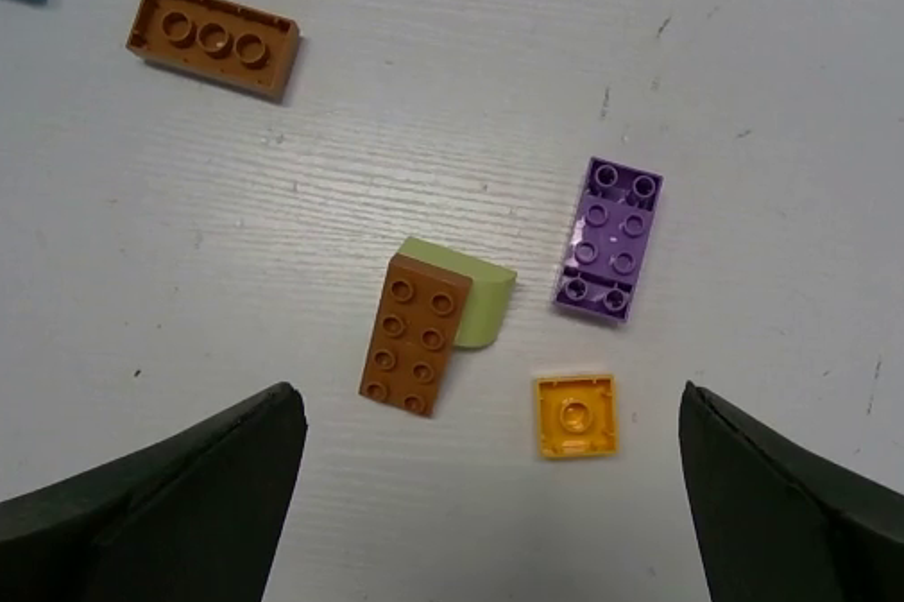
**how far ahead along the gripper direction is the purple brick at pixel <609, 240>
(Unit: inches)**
5.1 inches

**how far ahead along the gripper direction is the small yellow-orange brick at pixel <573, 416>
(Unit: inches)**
2.9 inches

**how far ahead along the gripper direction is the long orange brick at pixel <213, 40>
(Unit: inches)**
7.8 inches

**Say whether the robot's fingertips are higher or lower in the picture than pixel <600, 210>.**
lower

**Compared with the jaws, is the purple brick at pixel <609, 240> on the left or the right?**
right

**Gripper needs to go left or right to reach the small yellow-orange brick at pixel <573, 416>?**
right

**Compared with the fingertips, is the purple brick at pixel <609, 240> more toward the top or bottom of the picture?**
top

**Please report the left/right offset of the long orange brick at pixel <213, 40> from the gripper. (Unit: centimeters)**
12.5 centimeters to the left

